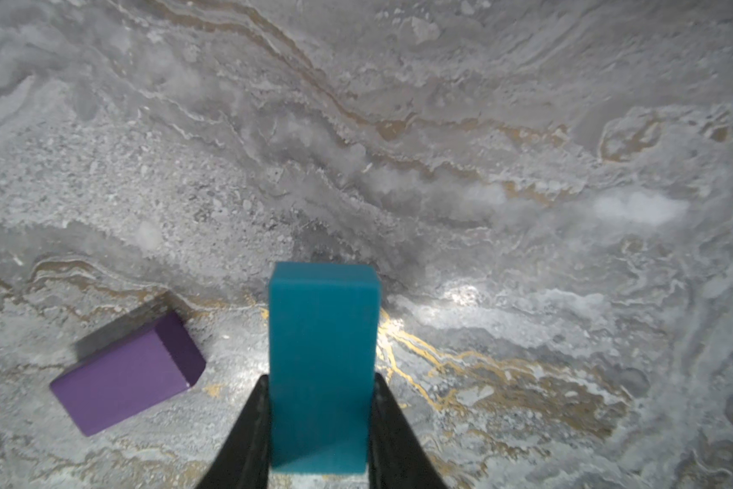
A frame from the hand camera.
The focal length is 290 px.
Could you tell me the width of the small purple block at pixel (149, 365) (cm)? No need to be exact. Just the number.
3
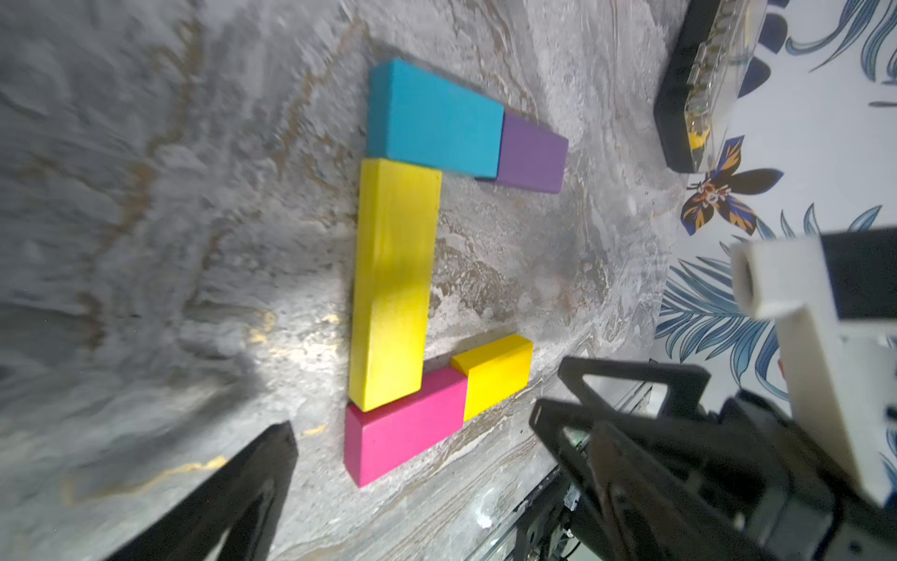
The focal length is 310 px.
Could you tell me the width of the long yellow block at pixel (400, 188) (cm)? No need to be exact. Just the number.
3
